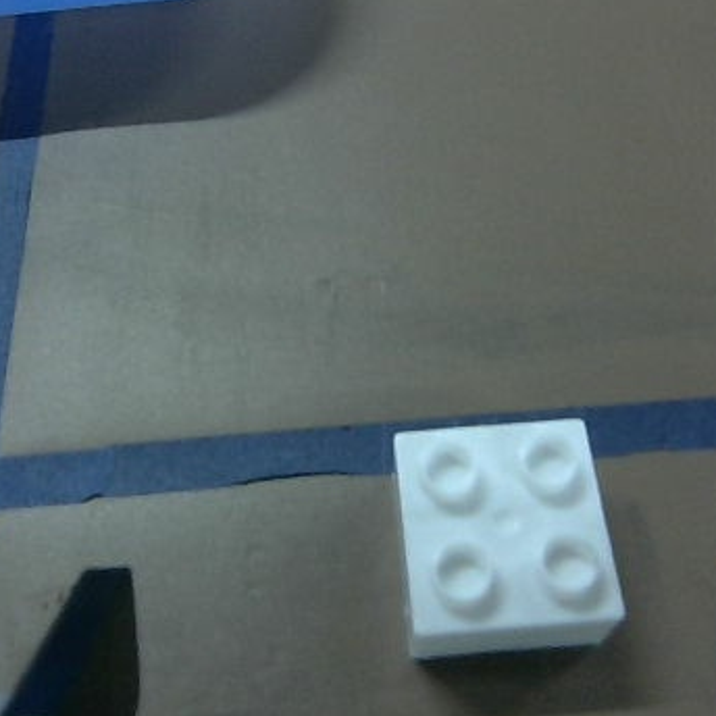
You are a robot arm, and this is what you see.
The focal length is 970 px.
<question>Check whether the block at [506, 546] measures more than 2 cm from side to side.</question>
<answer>yes</answer>
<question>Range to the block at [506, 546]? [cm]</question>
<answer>about 15.2 cm</answer>
